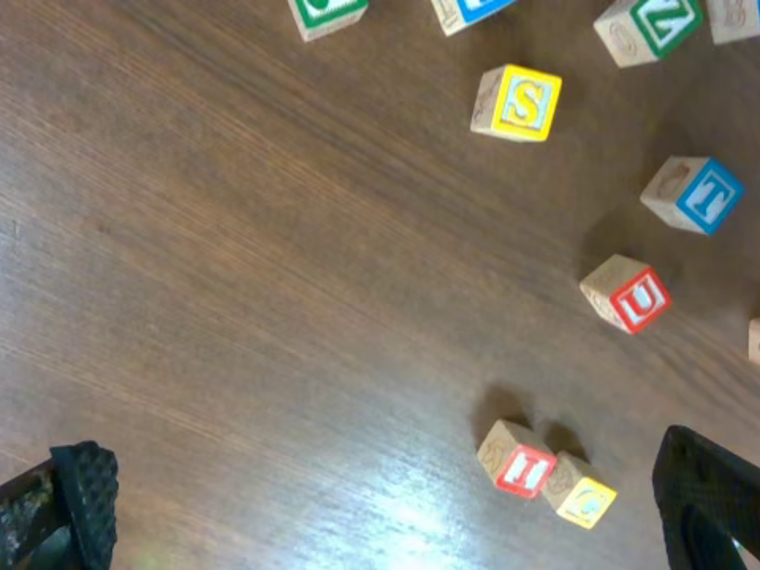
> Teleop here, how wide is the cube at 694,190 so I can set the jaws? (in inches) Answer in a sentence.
To fit around the cube at 694,190, the fingers should spread 1.7 in.
